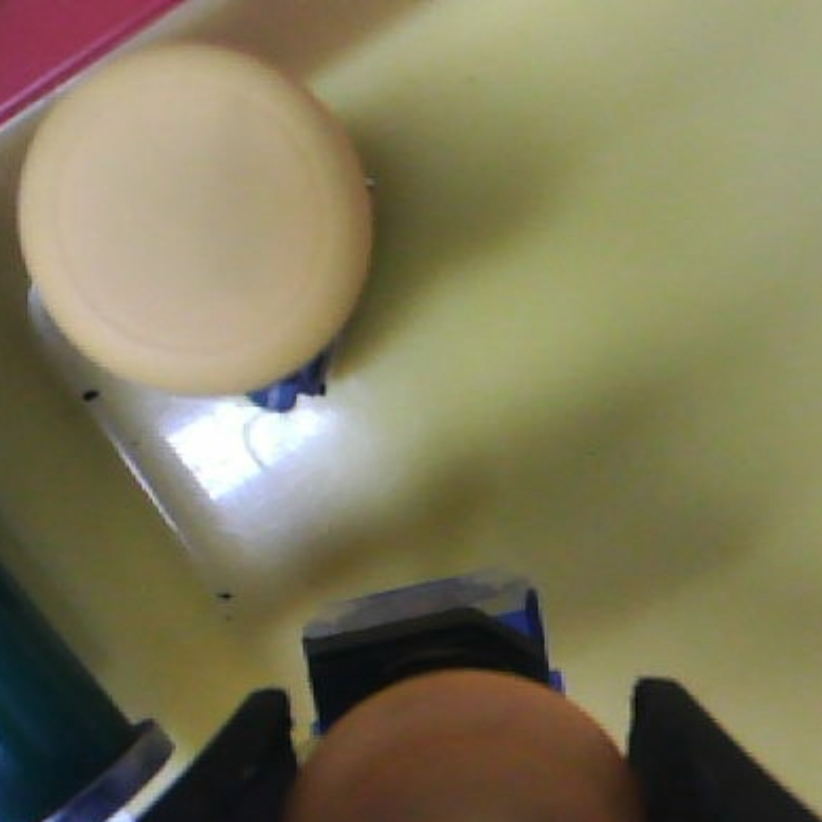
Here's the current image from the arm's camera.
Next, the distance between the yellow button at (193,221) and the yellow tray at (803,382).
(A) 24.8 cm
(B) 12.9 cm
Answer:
(B) 12.9 cm
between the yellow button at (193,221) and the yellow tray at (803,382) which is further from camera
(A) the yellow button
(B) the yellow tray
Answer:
(B) the yellow tray
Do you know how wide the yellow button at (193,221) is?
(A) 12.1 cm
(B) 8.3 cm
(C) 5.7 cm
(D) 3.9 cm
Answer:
(D) 3.9 cm
